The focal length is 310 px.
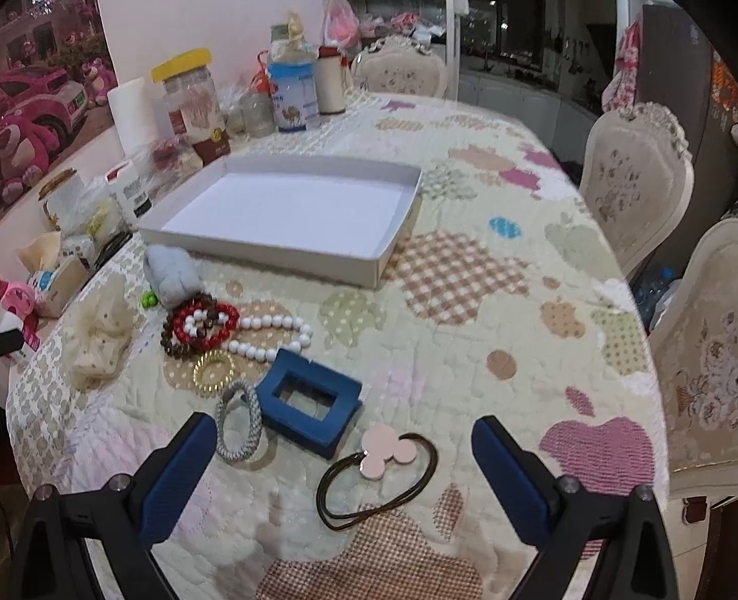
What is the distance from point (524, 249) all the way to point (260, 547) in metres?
0.366

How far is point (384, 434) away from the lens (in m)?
0.181

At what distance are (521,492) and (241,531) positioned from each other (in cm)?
16.7

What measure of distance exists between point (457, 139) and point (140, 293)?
0.610m

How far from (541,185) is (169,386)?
1.874ft

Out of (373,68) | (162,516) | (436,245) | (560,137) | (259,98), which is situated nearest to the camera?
(162,516)

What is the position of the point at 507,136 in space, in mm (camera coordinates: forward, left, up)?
(614, -333, 392)

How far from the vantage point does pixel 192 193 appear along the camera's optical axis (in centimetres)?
41.3

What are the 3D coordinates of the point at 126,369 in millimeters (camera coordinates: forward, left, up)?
(217, 222, -59)

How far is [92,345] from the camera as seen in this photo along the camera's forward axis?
203mm

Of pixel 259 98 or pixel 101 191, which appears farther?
pixel 259 98

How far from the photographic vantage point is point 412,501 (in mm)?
158

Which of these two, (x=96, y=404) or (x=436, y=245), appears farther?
(x=436, y=245)

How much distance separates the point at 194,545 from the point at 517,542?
0.207 m

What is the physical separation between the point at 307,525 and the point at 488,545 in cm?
11.3

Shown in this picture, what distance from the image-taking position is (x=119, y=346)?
21.9cm

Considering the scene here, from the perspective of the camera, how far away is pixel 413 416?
196 mm

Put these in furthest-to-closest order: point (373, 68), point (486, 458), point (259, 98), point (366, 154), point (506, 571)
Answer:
point (373, 68) > point (259, 98) > point (366, 154) > point (506, 571) > point (486, 458)

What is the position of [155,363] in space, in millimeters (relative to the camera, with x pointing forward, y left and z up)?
(223, 187, -53)

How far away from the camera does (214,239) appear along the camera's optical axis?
0.285m

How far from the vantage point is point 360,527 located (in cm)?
14.7

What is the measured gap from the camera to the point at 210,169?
0.437m

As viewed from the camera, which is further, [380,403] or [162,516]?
[380,403]
